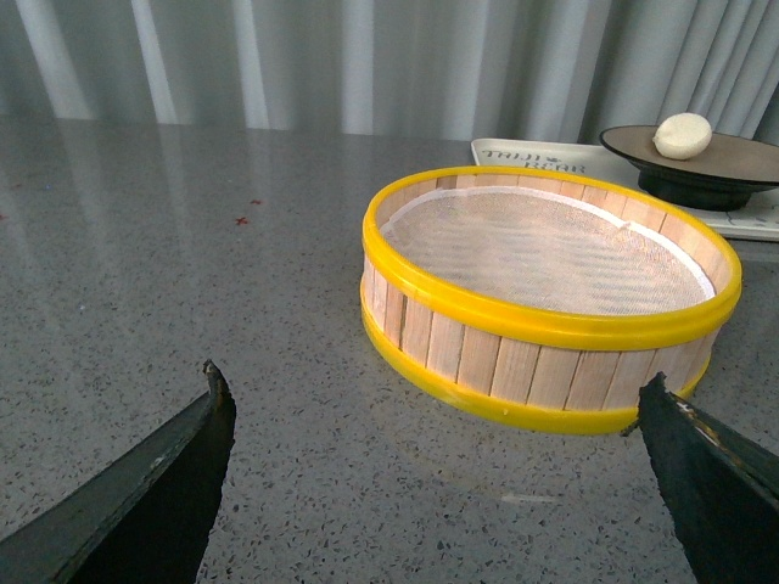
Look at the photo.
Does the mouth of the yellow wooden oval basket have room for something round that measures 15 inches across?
No

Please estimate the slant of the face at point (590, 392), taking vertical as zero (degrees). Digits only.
2

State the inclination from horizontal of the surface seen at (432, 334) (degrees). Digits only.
89

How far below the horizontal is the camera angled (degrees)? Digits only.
31

